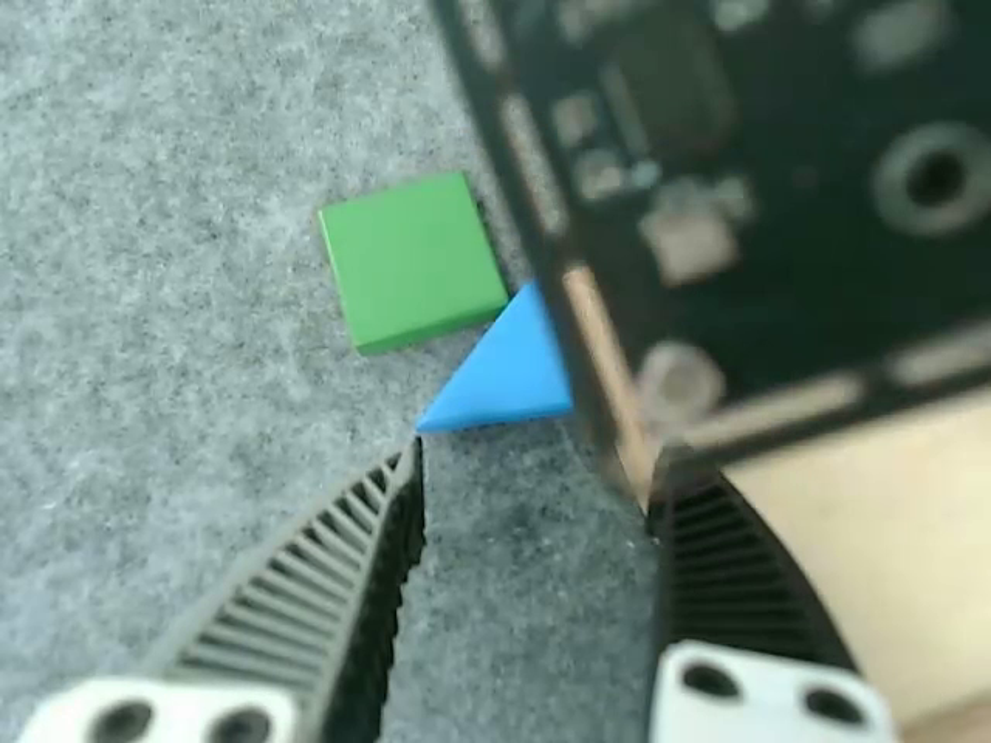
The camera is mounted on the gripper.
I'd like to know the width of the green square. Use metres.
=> 0.031 m
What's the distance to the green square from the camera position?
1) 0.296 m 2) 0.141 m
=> 2) 0.141 m
